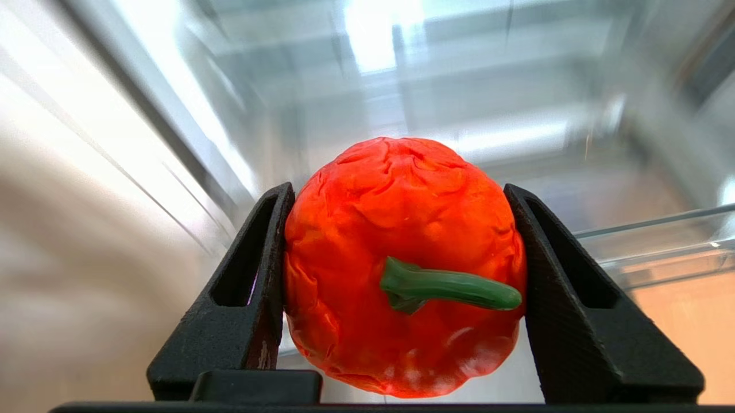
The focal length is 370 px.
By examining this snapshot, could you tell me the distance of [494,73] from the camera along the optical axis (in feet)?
1.31

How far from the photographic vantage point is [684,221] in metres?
0.36
